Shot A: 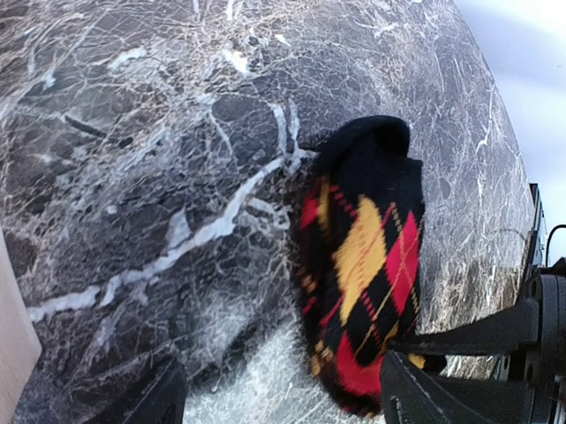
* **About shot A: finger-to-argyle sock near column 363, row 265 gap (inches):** 2.5
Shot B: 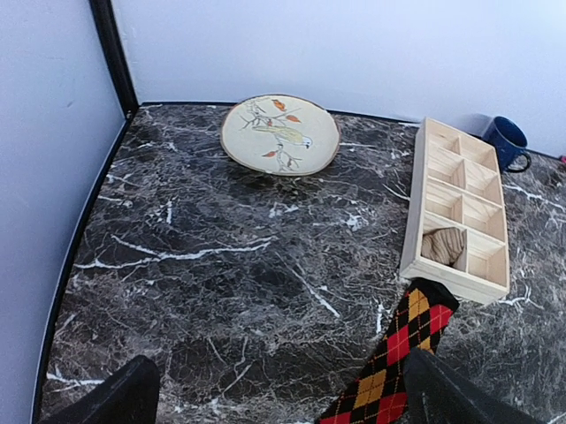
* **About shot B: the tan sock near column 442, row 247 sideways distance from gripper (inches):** right by 8.9
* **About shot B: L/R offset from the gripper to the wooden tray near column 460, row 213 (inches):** right by 11.1
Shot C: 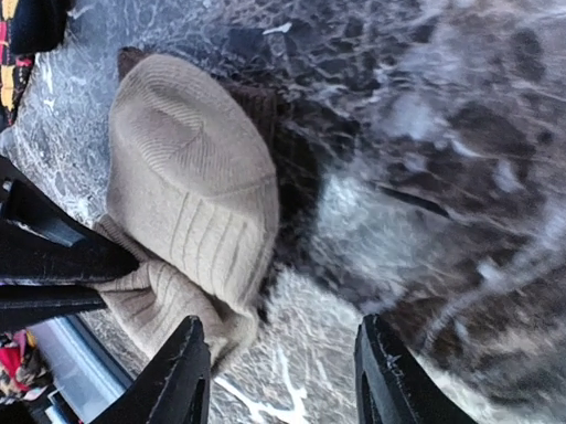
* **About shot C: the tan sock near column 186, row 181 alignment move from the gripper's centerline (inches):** left by 1.1, up by 1.4
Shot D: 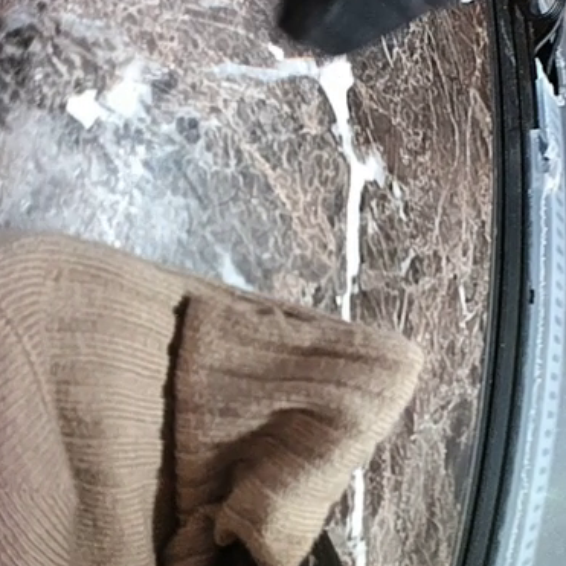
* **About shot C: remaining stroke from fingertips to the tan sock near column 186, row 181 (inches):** 1.1
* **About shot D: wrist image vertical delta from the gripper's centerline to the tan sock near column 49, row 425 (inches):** up by 1.7
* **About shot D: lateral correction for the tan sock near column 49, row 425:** left
